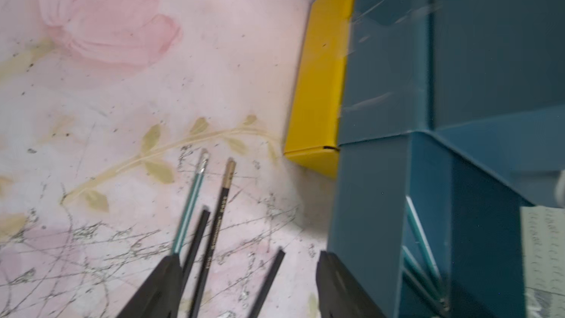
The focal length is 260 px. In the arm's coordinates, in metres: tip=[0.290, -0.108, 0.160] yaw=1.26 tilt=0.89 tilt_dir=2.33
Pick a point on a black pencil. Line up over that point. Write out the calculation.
Black pencil: pixel (230, 161)
Going straight down, the gripper lands at: (163, 233)
Error right in the picture ≈ 0.059 m
Error up in the picture ≈ 0.060 m
Picture right, in the arm's axes = (cos(yaw), sin(yaw)) = (cos(1.26), sin(1.26)) = (0.306, 0.952)
Picture up, in the arm's axes = (-sin(yaw), cos(yaw)) = (-0.952, 0.306)
Move = error right · picture right + error up · picture up = 0.059 · (0.306, 0.952) + 0.060 · (-0.952, 0.306) = (-0.039, 0.075) m
New position = tip + move = (0.290, -0.108) + (-0.039, 0.075) = (0.251, -0.033) m
Length of the move = √((-0.039)² + 0.075²) = 0.085 m
Lined up to begin with (within 0.02 m)? 0.085 ≥ 0.02, so no
